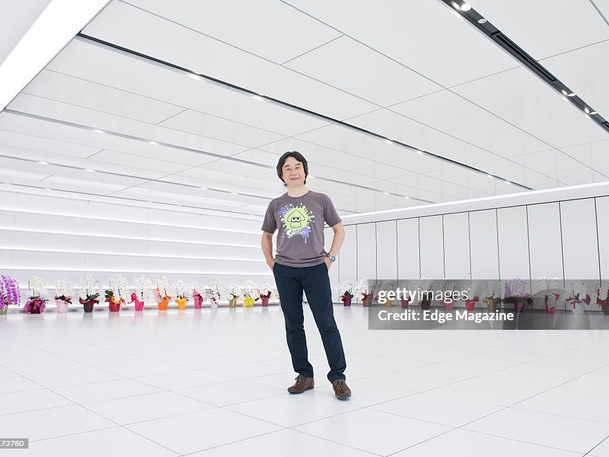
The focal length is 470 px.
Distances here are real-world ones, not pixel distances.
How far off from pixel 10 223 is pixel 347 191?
355 inches

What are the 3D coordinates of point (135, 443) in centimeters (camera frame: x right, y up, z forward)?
(-78, -99, 220)

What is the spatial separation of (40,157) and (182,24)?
6247 millimetres

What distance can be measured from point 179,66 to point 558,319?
10.2 meters

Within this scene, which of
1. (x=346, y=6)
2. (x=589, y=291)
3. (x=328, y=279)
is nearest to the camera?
(x=328, y=279)

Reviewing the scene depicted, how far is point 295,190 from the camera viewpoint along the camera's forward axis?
363 centimetres

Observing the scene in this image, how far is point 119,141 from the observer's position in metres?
8.12

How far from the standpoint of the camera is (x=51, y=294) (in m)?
13.1

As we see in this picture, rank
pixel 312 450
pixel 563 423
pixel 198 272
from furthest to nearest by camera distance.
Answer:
pixel 198 272 > pixel 563 423 > pixel 312 450

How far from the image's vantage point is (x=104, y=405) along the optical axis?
2899 millimetres

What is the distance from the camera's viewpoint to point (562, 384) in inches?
141

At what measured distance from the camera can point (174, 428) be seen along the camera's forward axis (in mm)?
2440

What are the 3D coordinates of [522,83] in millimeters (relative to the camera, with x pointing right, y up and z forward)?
(2568, 1704, 5590)

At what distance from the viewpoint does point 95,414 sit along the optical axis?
268cm

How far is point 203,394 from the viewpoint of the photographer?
127 inches

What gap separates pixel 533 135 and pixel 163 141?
6.10 metres

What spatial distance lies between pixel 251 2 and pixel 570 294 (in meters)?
13.3

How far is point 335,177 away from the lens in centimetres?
1082

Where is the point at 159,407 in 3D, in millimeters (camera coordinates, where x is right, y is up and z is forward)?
(-872, -1078, 2858)

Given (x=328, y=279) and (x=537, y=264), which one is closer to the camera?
(x=328, y=279)

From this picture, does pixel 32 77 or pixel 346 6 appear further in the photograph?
pixel 32 77

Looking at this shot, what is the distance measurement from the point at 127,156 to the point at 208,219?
26.3ft

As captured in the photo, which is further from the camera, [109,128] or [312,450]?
[109,128]
